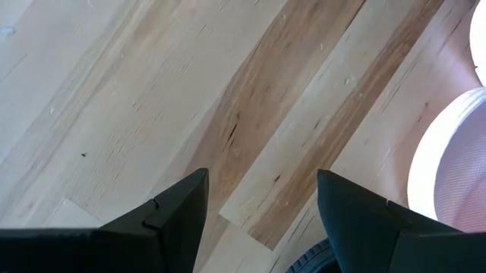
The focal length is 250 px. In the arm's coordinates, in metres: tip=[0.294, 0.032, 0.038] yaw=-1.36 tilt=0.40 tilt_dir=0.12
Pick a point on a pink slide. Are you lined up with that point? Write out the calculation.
Pink slide: at (456, 167)
Where the gripper would land: (257, 171)
Error right in the image ≈ 0.137 m
Error up in the image ≈ 0.001 m
Image right, in the arm's axes = (cos(yaw), sin(yaw)) = (cos(-1.36), sin(-1.36)) = (0.209, -0.978)
Image up, in the arm's axes = (-sin(yaw), cos(yaw)) = (0.978, 0.209)
Move = error right * image right + error up * image up = 0.137 * (0.209, -0.978) + 0.001 * (0.978, 0.209) = (0.030, -0.134) m
Goal = tip + move = (0.294, 0.032) + (0.030, -0.134) = (0.324, -0.102) m
Length of the move = sqrt(0.030^2 + (-0.134)^2) = 0.137 m
Lined up (within 0.02 m)? 0.137 >= 0.02, so no
